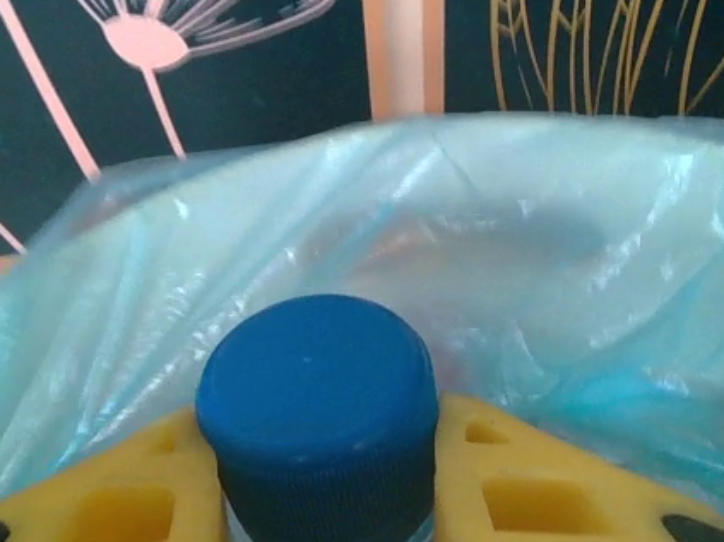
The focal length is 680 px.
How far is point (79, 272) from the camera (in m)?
0.157
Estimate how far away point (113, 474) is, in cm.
7.2
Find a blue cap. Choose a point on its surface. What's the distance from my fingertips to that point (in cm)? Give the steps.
Where the fingertips would meet: at (326, 449), depth: about 9.3 cm
Blue cap: at (317, 394), depth: about 7.6 cm
Forward = object depth - fingertip depth = 7.6 - 9.3 = -1.7 cm
Right of the fingertips: about -0.1 cm
Down from the fingertips: about -1.3 cm
Straight-line distance = sqrt(forward^2 + right^2 + down^2) = sqrt((-1.7)^2 + (-0.1)^2 + (-1.3)^2) = 2.1 cm
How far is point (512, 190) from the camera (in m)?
0.179
